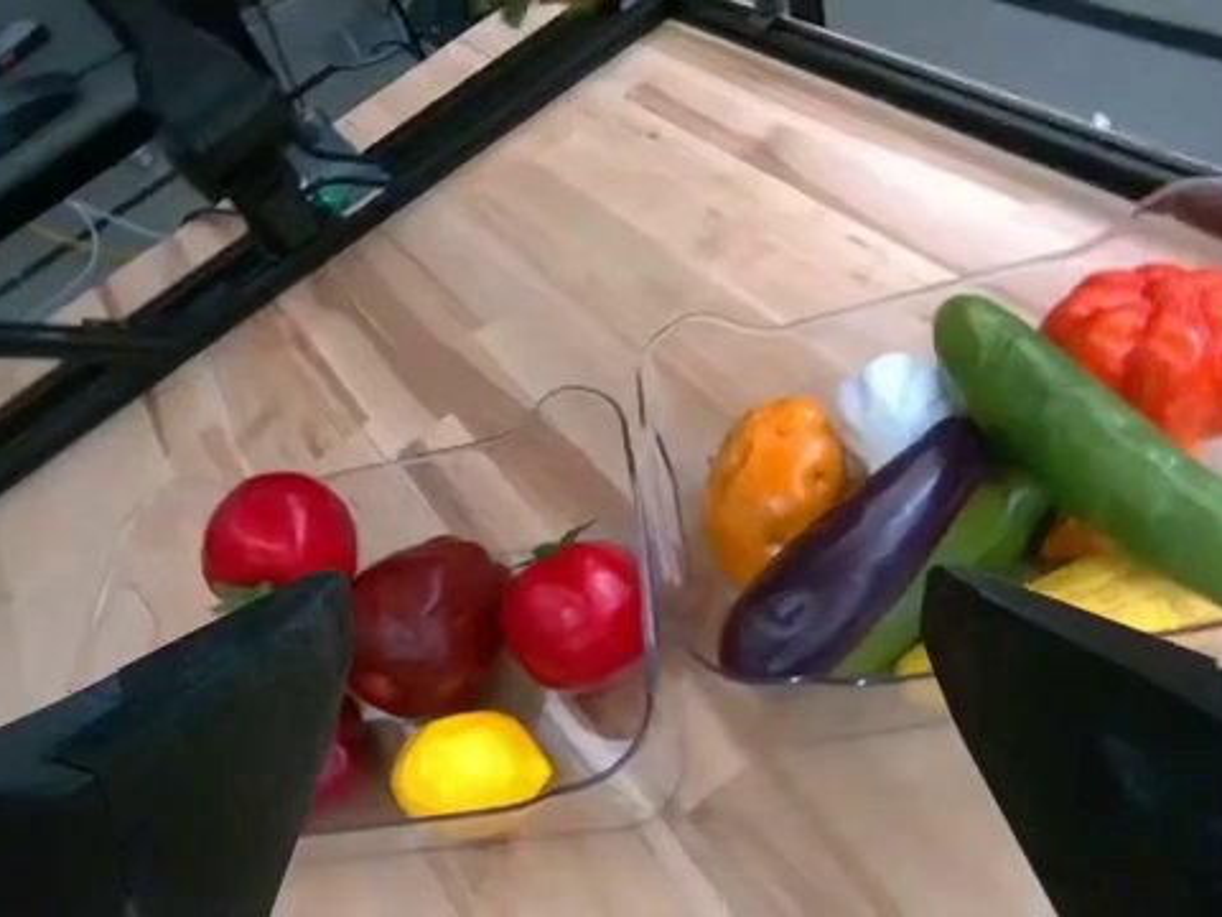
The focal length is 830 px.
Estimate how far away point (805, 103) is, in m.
0.588
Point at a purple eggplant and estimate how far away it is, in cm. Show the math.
Pixel: (833, 582)
Edges: (820, 517), (899, 596)
Apparent size = √((899 − 820)² + (596 − 517)²) = 112 px
Actual size ≈ 4.1 cm
Distance from the camera = focal length × actual size ÷ apparent size = 830 × 4.1 ÷ 112 = 30.4 cm
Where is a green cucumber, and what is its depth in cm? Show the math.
Pixel: (1185, 520)
Edges: (1081, 518), (1151, 427)
Apparent size = √((1151 − 1081)² + (518 − 427)²) = 115 px
Actual size ≈ 3.7 cm
Distance from the camera = focal length × actual size ÷ apparent size = 830 × 3.7 ÷ 115 = 26.7 cm
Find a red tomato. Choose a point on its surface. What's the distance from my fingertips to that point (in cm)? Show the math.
Where the fingertips would meet: at (654, 605), depth ≈ 10.9 cm
Red tomato: at (574, 625), depth ≈ 34.5 cm
Ahead = object depth − fingertip depth = 34.5 − 10.9 = 23.6 cm
Right of the fingertips ≈ -1.1 cm
Down from the fingertips ≈ 4.9 cm
Distance = √(ahead² + right² + down²) = √(23.6² + (-1.1)² + 4.9²) = 24.1 cm
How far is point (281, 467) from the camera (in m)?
0.543
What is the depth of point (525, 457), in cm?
48.7
